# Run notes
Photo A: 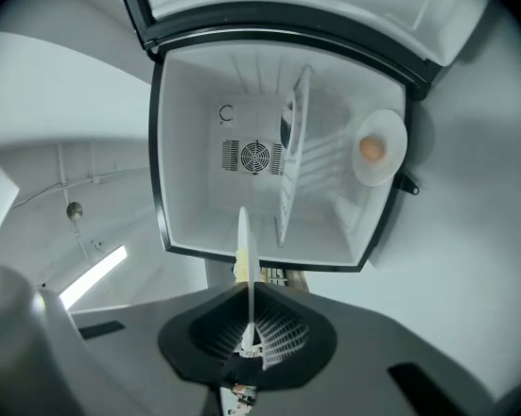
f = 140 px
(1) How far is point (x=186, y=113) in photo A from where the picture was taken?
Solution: 0.253 metres
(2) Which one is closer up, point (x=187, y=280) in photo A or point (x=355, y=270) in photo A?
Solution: Point (x=355, y=270) in photo A
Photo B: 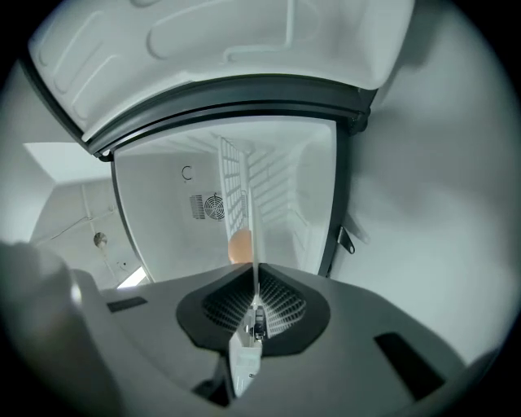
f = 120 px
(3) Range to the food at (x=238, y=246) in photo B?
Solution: 0.149 metres
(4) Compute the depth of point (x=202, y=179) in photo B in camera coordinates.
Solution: 0.378 metres
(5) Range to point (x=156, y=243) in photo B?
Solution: 0.282 metres
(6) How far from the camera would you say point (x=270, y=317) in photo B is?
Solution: 0.082 metres
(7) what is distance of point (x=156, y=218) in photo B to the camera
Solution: 0.292 metres
